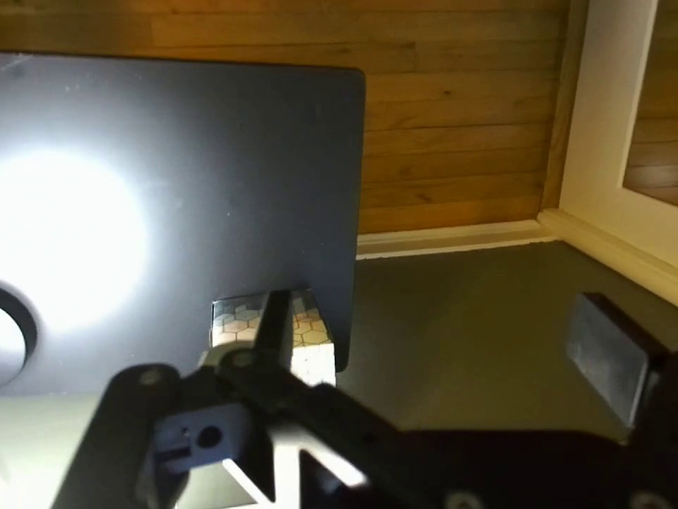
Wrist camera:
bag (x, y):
Bag not found.
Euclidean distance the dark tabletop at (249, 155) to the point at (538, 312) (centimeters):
66.9
